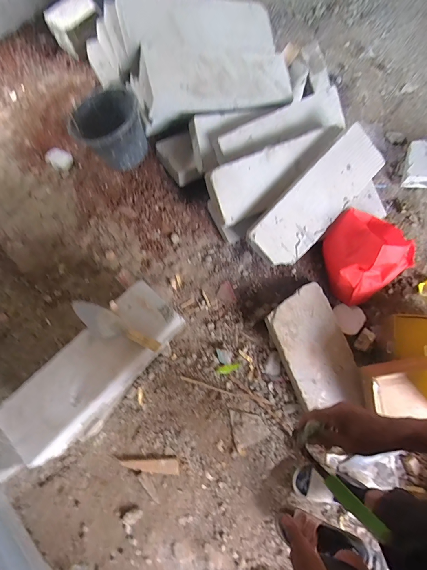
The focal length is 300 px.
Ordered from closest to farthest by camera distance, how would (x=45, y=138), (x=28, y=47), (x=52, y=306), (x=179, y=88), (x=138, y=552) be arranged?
(x=138, y=552) → (x=179, y=88) → (x=52, y=306) → (x=45, y=138) → (x=28, y=47)

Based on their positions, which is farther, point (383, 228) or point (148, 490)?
point (383, 228)

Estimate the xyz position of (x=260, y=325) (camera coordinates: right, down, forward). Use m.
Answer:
(0.185, 0.159, 1.173)

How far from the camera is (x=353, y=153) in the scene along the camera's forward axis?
43.06 inches

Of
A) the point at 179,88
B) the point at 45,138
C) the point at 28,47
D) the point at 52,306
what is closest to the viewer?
the point at 179,88

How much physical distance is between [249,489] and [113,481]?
45.8 cm

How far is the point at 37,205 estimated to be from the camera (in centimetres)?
132.7

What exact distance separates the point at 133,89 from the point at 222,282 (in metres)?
0.867

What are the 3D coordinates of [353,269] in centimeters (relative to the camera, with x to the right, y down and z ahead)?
(50.2, -5.6, 107.1)

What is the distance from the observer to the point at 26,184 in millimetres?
1355

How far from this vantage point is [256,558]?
95.8 centimetres

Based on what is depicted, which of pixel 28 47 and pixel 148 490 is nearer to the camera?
pixel 148 490

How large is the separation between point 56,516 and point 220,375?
691mm

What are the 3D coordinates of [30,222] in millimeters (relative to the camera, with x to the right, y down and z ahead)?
(-807, -276, 1318)

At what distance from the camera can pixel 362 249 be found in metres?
1.056

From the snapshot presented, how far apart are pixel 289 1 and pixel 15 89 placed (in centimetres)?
173.0

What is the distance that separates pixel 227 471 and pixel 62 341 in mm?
782

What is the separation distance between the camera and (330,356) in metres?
1.097

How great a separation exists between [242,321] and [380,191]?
90.8cm

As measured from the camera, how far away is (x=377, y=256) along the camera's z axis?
1012mm

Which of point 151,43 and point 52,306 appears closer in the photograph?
point 151,43

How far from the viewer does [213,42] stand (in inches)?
42.74

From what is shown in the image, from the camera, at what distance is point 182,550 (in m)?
0.957
